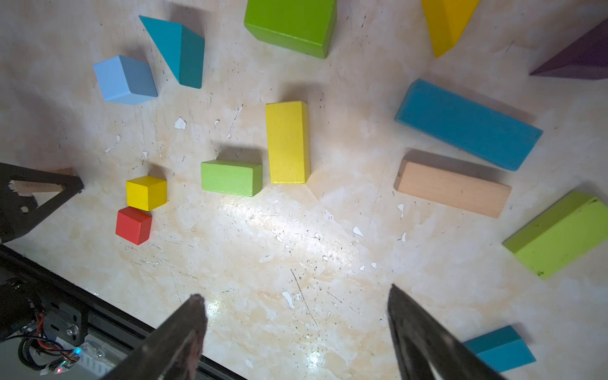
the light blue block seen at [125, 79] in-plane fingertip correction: Left by 5.9 in and up by 3.2 in
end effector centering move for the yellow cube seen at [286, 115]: Left by 0.4 in and up by 2.3 in
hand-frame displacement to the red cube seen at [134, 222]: Left by 7.1 in, down by 2.0 in and forward by 5.0 in
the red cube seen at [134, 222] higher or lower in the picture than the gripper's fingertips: Higher
